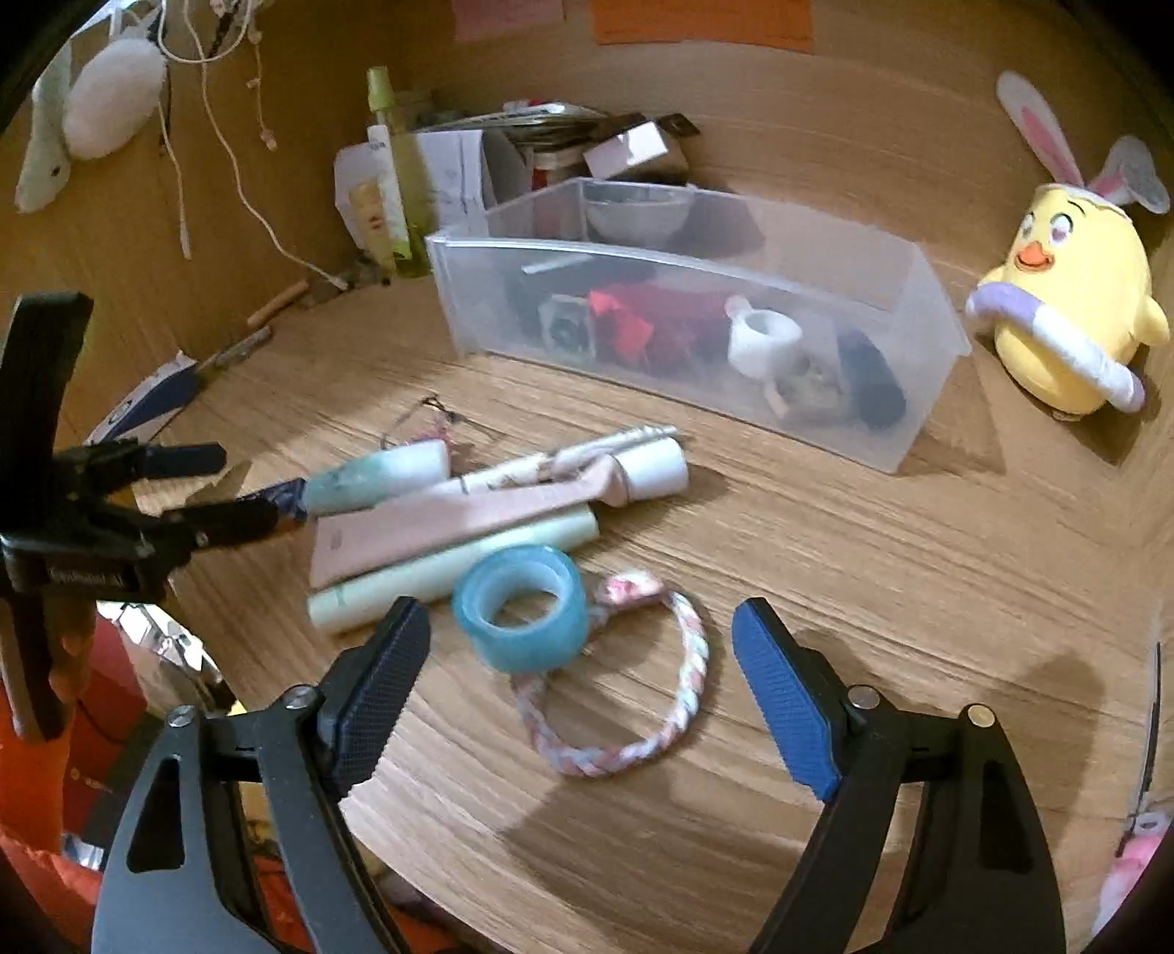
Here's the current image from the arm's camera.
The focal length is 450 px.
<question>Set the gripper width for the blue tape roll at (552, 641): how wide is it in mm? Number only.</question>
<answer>37</answer>
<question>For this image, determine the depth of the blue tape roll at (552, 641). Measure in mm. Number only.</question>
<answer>120</answer>
